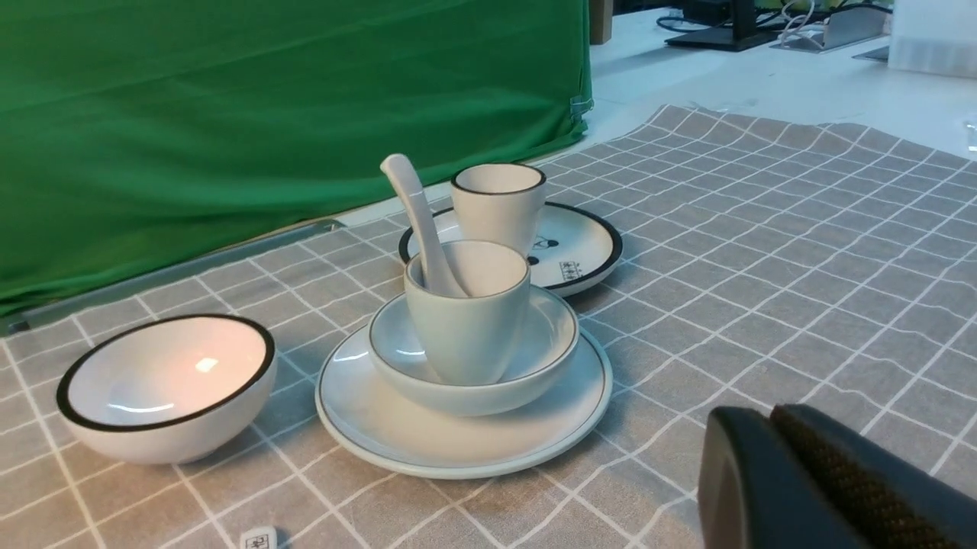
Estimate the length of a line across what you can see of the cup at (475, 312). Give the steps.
True size ~ 6.7 cm
Opposite edges: (409, 312), (526, 312)
Size in the image = 526 - 409 = 117 px
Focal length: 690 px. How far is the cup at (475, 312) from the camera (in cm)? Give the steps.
Distance = focal length * true size / size in the image = 690 * 6.7 / 117 = 39.5 cm
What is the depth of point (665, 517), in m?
0.34
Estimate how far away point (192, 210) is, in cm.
61.1
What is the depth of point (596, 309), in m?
0.53
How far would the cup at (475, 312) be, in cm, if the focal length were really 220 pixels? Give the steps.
Distance = focal length * true size / size in the image = 220 * 6.7 / 117 = 12.6 cm
